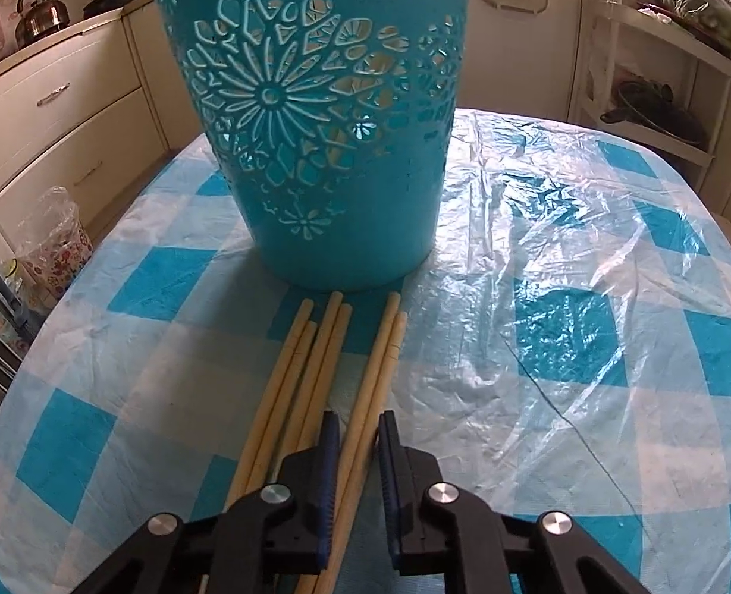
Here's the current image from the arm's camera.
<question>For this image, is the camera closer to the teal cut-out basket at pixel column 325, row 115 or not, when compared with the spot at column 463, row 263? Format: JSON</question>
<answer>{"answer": true}</answer>
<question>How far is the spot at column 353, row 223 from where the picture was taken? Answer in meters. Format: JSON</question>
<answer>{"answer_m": 0.152}</answer>
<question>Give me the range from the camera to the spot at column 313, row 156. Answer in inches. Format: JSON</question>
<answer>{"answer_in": 5.0}</answer>
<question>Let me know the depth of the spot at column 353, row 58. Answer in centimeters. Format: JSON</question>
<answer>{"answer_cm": 9.7}</answer>
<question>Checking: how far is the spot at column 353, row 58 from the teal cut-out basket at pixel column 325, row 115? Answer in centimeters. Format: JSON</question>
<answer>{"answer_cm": 2.3}</answer>
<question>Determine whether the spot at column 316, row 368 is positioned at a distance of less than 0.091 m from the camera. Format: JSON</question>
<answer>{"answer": false}</answer>
